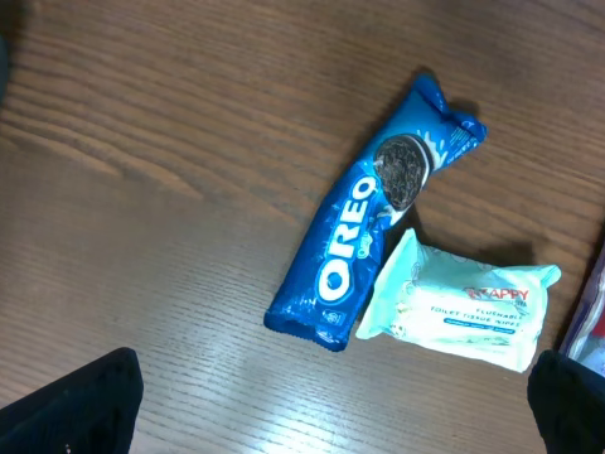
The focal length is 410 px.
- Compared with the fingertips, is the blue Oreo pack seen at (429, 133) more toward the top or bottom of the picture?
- top
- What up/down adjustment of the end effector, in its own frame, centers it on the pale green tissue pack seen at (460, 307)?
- 8.8 cm down
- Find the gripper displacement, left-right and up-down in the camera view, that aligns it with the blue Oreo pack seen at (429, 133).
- 6.1 cm to the right / 1.1 cm up
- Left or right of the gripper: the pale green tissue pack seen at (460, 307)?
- right
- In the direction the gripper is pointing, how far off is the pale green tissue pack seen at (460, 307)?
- around 14.2 cm
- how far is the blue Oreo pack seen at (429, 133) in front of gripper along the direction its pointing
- around 19.1 cm
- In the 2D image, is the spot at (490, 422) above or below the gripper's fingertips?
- below
